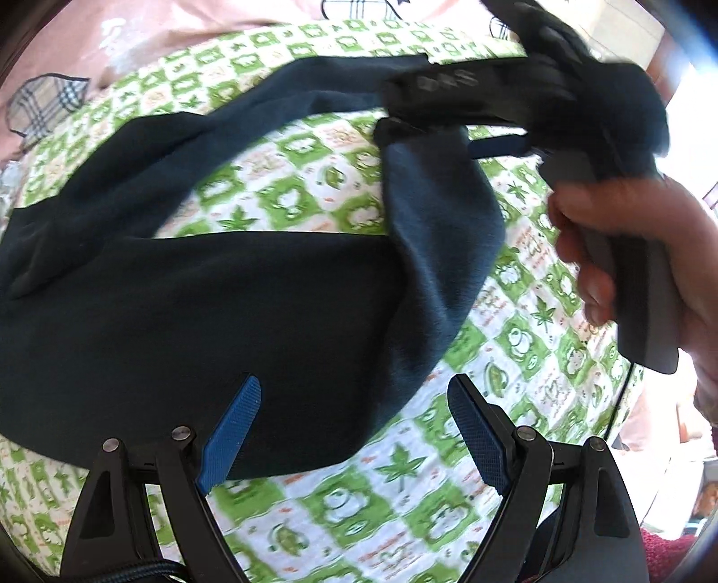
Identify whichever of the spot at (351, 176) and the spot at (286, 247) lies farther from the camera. the spot at (351, 176)
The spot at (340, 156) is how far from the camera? ~21.6 centimetres
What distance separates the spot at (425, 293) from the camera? ~14.3 centimetres
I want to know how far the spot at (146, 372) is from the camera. ~12.7 centimetres
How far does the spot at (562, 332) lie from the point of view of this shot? ~18.2 centimetres
